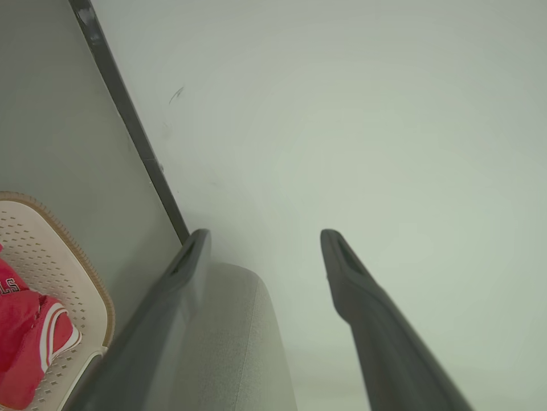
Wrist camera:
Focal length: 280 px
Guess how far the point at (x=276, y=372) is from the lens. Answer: About 27.4 in from the camera.
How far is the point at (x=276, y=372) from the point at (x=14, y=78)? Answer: Roughly 32.2 in in a straight line.
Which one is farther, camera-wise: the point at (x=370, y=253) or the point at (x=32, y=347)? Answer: The point at (x=370, y=253) is farther.
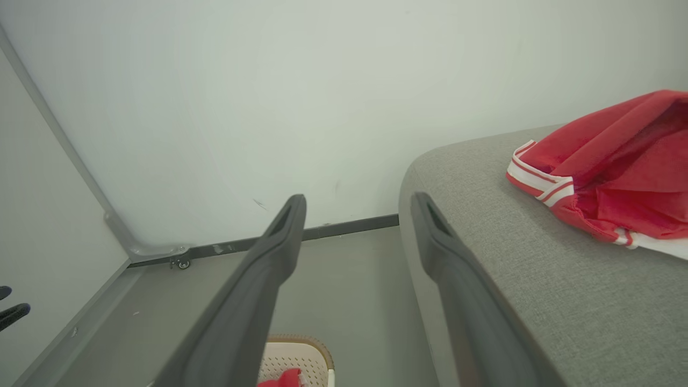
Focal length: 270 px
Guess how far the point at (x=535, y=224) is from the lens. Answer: About 10.9 in from the camera.
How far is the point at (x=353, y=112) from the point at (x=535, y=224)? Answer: Roughly 20.8 in in a straight line.
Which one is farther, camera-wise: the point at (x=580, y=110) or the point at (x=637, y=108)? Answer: The point at (x=580, y=110) is farther.
